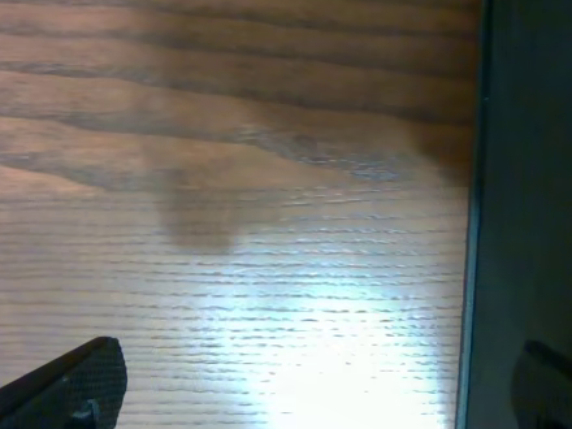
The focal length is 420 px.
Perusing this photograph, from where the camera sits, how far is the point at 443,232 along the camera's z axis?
5.64 inches

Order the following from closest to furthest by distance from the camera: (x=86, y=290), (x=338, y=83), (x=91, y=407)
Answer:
(x=91, y=407) < (x=338, y=83) < (x=86, y=290)

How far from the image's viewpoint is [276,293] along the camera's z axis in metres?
0.151

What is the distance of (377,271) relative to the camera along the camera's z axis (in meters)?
0.148

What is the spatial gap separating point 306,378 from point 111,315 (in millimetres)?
75

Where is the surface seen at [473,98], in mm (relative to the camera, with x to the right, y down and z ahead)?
(61, -38, 133)

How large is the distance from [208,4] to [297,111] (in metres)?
0.042

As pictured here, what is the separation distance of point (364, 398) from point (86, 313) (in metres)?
0.107

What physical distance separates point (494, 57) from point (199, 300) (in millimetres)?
126

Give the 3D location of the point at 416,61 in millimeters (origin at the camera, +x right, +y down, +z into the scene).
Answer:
(42, -49, 132)

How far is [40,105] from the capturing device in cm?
14.2

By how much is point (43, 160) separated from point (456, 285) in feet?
0.486

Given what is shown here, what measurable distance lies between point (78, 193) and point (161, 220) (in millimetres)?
29

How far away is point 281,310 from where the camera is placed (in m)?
0.153

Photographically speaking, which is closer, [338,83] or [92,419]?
[92,419]

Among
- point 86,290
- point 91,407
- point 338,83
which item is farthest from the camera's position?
point 86,290

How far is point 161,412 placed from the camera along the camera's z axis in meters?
0.164

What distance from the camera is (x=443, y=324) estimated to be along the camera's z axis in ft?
0.494

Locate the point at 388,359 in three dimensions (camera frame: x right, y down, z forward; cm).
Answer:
(3.8, 5.4, 15.5)

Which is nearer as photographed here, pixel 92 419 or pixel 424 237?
pixel 92 419

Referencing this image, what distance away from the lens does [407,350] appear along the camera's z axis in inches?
6.04

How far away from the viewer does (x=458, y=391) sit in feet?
0.510

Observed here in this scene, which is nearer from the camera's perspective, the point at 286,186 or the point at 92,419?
the point at 92,419
